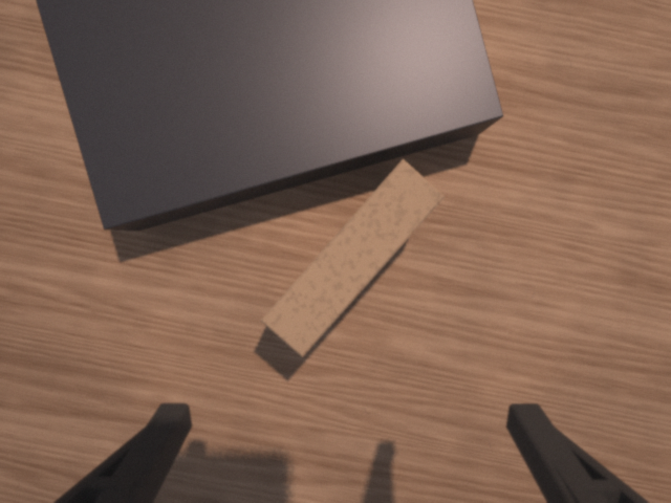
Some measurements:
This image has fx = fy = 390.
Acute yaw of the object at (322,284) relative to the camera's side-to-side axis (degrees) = 49
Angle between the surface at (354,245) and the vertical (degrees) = 90
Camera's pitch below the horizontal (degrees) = 88
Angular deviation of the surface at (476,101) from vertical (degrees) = 90
